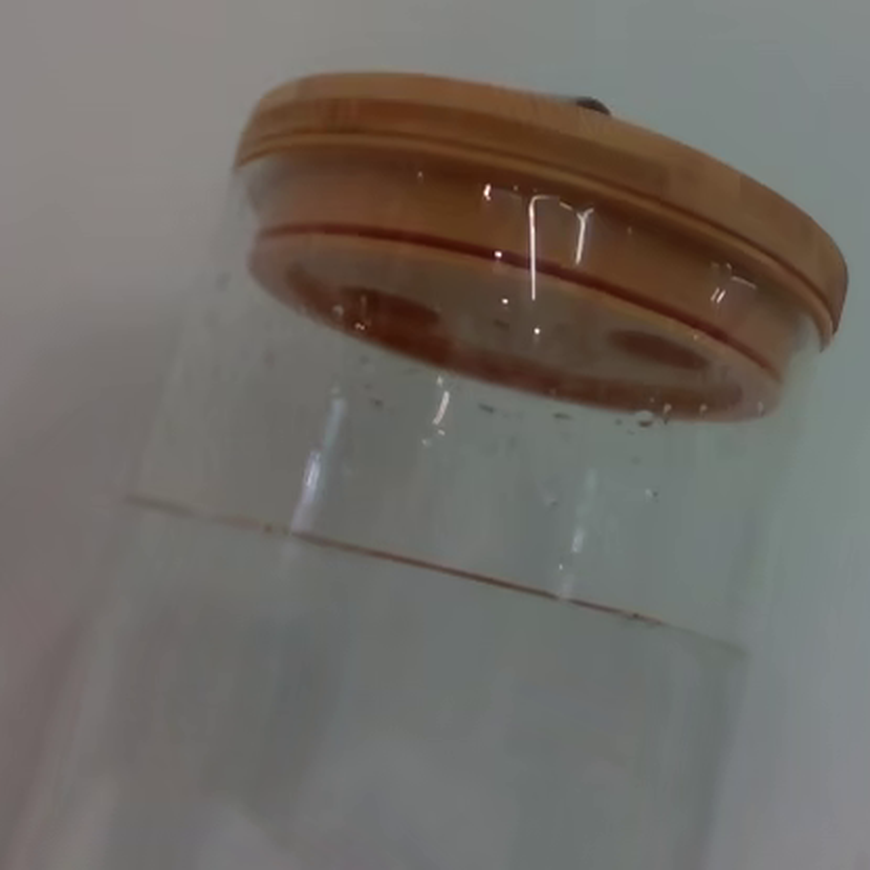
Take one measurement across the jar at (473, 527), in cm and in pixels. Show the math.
Real size: about 18.8 cm
Endpoints: (150, 446), (756, 599)
Apparent size = sqrt((756 - 150)^2 + (599 - 446)^2) = 625 px
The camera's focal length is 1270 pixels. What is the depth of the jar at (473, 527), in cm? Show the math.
Depth = focal length * real size / apparent size = 1270 * 18.8 / 625 = 38.2 cm
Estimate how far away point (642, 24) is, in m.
0.42
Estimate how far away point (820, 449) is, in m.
0.41
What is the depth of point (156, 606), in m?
0.35
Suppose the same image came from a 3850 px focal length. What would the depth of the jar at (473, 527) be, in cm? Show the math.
Depth = focal length * real size / apparent size = 3850 * 18.8 / 625 = 115.8 cm
